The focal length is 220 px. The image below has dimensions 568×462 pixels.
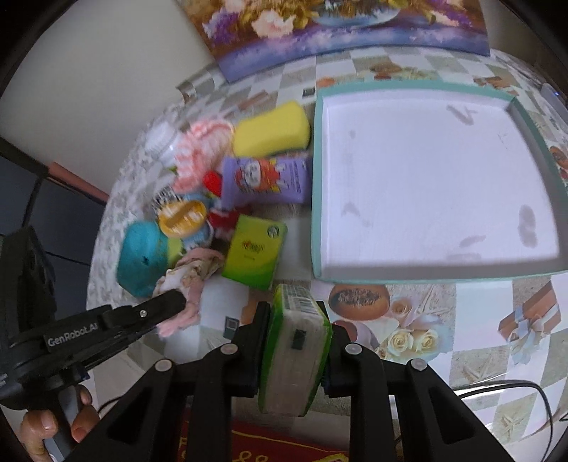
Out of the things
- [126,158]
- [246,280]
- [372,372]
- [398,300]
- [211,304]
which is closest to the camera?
[372,372]

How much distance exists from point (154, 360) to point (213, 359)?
11.17 inches

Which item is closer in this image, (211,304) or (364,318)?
(364,318)

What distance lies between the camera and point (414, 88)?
0.18 metres

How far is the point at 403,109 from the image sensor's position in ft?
0.64

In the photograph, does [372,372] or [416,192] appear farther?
[416,192]

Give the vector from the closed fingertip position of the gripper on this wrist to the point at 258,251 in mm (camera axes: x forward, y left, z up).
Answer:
(66, 27, 36)

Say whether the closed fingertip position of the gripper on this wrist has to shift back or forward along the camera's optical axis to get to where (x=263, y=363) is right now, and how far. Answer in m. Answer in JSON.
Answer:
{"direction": "back", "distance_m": 0.055}

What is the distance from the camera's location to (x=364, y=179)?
0.646ft

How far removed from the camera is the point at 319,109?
0.711 feet

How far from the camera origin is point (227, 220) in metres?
0.21

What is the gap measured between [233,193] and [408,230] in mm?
165

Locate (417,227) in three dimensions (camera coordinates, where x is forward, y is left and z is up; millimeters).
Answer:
(166, -113, 20)

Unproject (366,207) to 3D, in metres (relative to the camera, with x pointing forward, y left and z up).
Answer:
(0.190, -0.072, 0.039)

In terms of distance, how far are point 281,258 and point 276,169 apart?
0.09 metres

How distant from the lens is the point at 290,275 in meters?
0.21

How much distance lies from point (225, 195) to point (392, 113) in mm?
214

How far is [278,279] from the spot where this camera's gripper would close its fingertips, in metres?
0.08

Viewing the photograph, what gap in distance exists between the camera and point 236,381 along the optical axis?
0.07 meters

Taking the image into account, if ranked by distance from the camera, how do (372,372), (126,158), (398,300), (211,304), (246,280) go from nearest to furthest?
(372,372) → (398,300) → (246,280) → (211,304) → (126,158)

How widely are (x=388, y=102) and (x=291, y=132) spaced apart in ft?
0.44

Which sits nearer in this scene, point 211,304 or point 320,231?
point 320,231

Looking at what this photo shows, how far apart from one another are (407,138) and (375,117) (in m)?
0.05

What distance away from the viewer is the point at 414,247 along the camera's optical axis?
0.16m

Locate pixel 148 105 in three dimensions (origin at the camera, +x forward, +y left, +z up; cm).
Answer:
(51.4, 48.2, 49.9)

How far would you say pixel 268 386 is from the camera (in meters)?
0.07

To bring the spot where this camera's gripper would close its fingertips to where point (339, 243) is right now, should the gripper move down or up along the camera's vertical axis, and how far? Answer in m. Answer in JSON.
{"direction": "up", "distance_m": 0.043}
